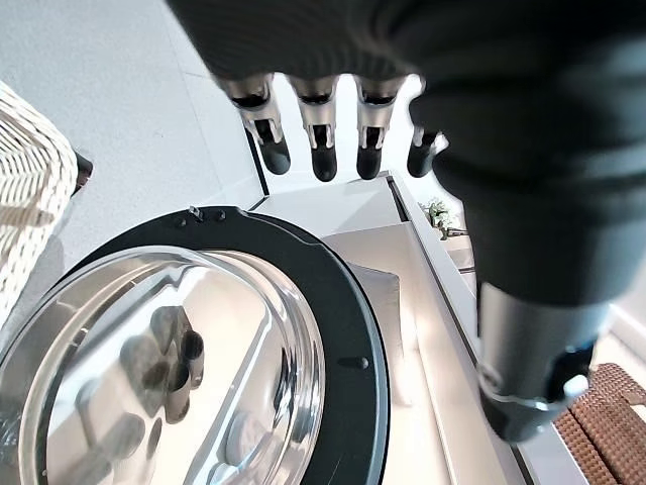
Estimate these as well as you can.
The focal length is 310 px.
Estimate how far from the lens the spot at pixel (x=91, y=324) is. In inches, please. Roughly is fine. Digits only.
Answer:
13
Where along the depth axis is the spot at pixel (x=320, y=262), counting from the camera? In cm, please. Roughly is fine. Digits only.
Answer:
34
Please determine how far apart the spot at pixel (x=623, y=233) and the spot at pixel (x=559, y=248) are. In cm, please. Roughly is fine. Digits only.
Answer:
1
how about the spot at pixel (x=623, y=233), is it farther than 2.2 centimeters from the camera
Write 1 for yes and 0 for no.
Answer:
1
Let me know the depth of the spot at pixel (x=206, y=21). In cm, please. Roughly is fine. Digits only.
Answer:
7
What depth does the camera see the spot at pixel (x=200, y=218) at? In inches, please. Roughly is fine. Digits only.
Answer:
15
